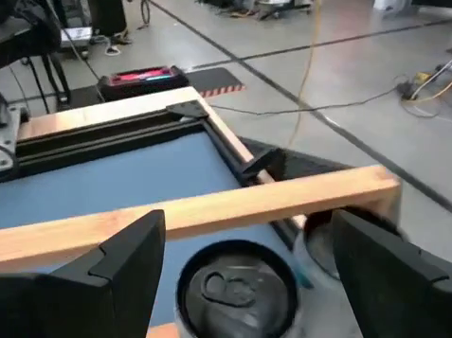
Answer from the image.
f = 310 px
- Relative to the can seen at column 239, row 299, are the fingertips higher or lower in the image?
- higher
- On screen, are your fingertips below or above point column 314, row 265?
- above
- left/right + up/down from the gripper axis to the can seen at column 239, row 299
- left by 0.003 metres / down by 0.041 metres
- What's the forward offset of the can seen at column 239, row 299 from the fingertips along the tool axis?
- 0.008 metres
